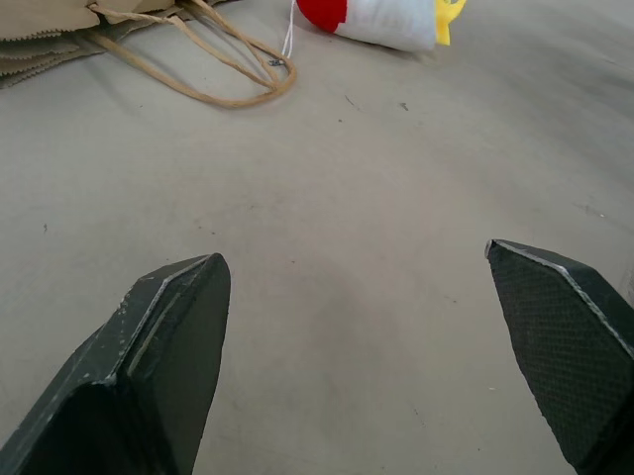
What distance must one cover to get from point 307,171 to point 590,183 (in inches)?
6.46

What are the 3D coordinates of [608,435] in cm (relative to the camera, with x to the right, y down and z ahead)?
(4.5, 3.1, 6.1)

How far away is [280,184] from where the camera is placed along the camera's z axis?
6.57 inches

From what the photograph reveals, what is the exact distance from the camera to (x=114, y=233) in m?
0.133

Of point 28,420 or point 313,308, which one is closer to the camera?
point 28,420

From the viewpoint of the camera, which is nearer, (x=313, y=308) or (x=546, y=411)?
(x=546, y=411)

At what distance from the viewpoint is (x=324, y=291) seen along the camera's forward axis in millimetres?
138

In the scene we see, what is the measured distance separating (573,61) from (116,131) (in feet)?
1.155

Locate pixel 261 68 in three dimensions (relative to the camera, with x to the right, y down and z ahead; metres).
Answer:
(-0.031, -0.092, 0.212)

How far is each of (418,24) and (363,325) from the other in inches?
8.89

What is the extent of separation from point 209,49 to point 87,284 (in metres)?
0.139

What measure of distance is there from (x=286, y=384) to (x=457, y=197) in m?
0.119

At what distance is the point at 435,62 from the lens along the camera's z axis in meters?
0.265

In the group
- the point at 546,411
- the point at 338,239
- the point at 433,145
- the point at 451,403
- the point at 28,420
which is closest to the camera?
the point at 28,420

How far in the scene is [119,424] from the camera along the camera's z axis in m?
0.056

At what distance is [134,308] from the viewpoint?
6.6 centimetres

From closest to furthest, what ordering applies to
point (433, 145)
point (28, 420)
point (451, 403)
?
point (28, 420), point (451, 403), point (433, 145)

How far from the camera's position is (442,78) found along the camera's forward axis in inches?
10.00

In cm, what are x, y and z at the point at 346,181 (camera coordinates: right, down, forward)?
(1.3, -2.5, 17.7)

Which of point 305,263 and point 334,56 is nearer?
point 305,263

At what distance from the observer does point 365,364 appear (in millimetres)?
125

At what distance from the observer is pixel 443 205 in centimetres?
17.9

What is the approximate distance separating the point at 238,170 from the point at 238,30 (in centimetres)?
11.5
